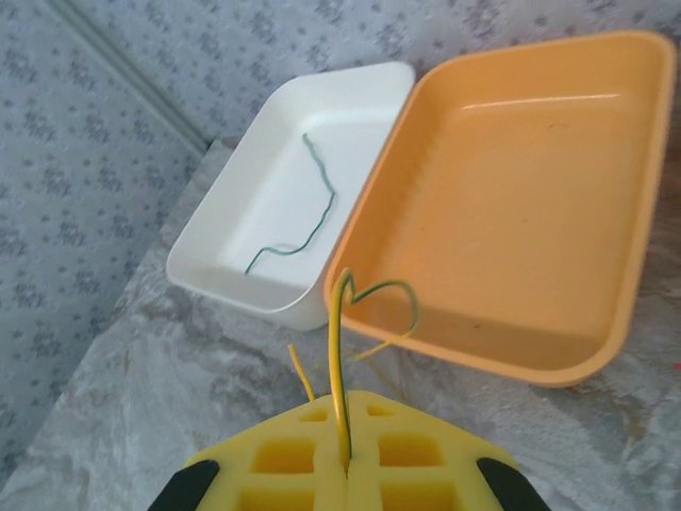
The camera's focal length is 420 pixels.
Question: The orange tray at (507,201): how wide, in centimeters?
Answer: Approximately 25.4 cm

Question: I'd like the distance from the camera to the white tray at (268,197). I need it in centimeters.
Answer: Approximately 63.6 cm

